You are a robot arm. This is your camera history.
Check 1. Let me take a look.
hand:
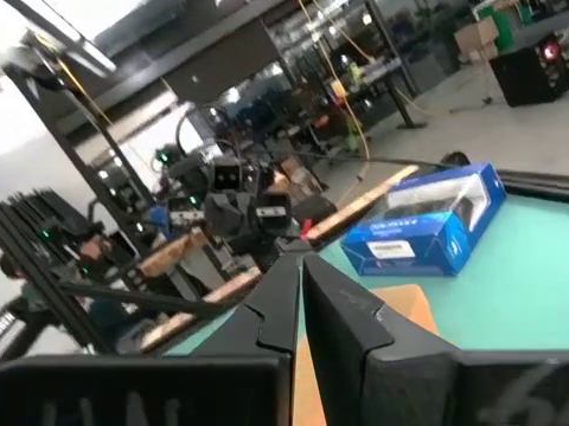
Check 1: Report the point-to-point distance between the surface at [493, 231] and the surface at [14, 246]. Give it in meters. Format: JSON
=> {"value_m": 0.729}
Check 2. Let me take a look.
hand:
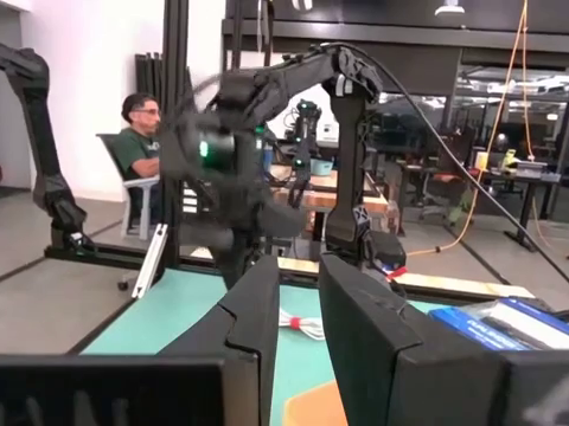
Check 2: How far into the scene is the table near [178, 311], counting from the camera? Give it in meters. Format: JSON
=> {"value_m": 0.648}
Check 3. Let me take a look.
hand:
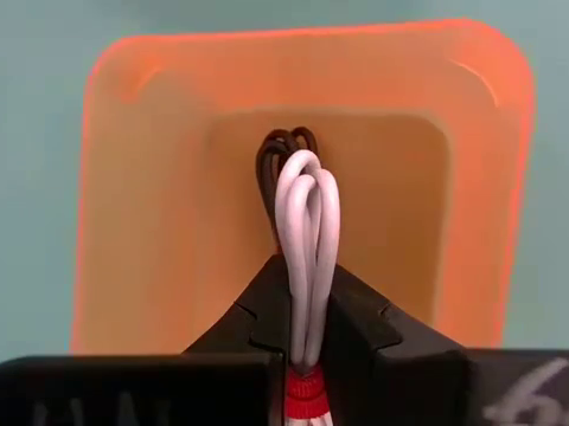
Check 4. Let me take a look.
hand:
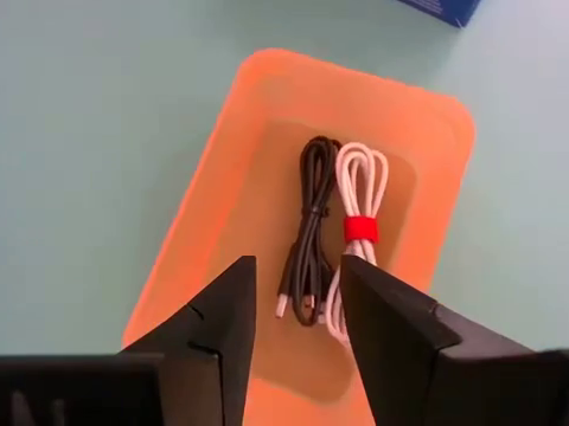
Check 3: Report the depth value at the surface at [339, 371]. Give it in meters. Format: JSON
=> {"value_m": 0.076}
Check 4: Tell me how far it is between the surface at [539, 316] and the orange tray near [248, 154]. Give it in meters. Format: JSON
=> {"value_m": 0.211}
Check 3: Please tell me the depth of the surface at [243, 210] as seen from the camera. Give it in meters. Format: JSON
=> {"value_m": 0.177}
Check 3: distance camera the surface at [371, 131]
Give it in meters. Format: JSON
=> {"value_m": 0.164}
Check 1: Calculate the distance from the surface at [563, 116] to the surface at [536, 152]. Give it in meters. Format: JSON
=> {"value_m": 0.359}
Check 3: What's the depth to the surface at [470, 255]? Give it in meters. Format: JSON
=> {"value_m": 0.156}
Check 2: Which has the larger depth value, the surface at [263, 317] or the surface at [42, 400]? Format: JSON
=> {"value": "surface at [263, 317]"}
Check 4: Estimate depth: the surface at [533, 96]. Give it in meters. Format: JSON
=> {"value_m": 0.269}
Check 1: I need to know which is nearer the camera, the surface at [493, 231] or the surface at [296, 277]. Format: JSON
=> {"value": "surface at [296, 277]"}
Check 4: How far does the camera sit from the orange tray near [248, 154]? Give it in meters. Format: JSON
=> {"value_m": 0.265}
